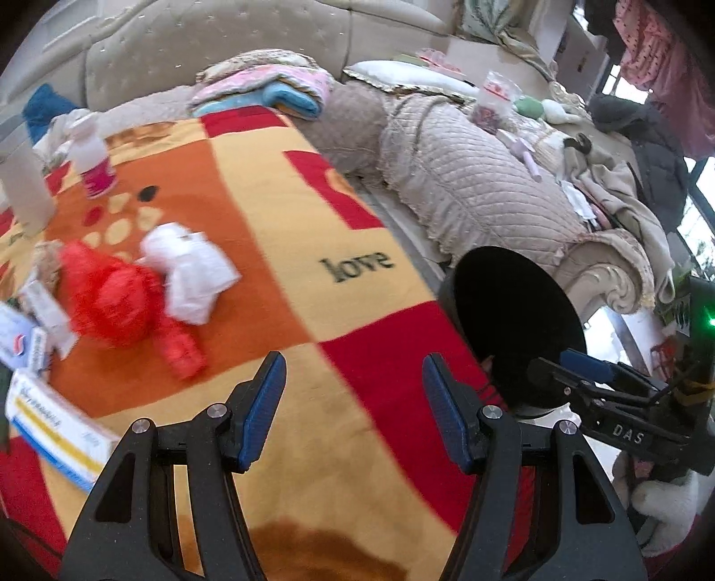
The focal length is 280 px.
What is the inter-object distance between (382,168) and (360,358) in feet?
3.504

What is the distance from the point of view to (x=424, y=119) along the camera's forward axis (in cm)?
88.8

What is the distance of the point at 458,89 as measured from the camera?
1070 millimetres

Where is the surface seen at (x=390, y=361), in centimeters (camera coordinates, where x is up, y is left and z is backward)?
(-4.4, -2.3, -17.1)

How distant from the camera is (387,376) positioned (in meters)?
0.164

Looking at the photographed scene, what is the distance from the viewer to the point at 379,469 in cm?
12.7

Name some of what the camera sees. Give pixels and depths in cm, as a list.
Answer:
- patchwork blanket (277, 250): 20.6 cm

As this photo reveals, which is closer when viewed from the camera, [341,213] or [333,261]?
[333,261]

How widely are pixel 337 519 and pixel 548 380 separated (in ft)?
0.516

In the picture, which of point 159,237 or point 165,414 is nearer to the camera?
point 165,414

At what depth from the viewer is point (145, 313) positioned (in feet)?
0.436

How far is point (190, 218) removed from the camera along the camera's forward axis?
20.9cm

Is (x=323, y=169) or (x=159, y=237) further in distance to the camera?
(x=323, y=169)

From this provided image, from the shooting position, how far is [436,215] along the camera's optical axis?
2.969 ft

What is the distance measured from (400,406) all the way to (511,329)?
270 millimetres

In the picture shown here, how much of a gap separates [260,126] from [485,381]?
1.415 ft

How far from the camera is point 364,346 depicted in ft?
0.570

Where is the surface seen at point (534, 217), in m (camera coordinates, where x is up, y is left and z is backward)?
(0.196, -0.478, -0.594)
